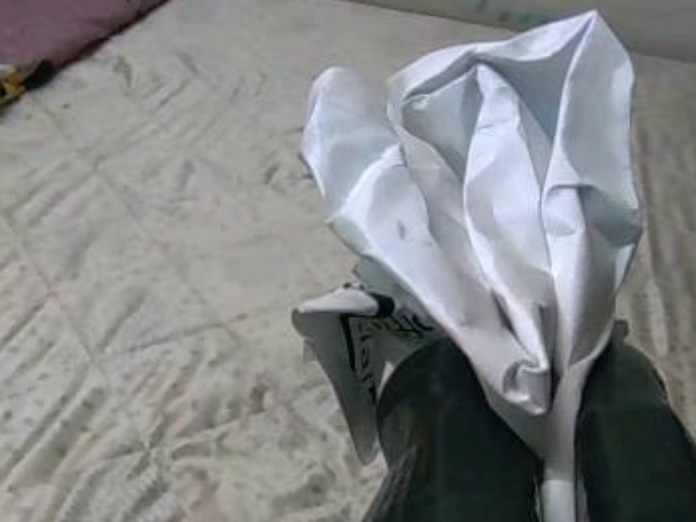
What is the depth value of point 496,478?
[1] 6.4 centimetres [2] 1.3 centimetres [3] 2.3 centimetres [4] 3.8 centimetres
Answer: 1
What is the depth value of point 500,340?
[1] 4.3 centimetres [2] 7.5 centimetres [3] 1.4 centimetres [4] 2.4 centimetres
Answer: 2
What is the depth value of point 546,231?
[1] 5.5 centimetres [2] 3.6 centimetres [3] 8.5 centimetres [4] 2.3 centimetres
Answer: 3
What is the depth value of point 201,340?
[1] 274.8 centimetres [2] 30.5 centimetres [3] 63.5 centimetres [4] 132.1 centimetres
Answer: 3
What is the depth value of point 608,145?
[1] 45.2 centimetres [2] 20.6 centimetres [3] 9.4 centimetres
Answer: 3
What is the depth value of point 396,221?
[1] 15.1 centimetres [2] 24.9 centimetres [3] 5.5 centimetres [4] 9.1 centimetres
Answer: 4
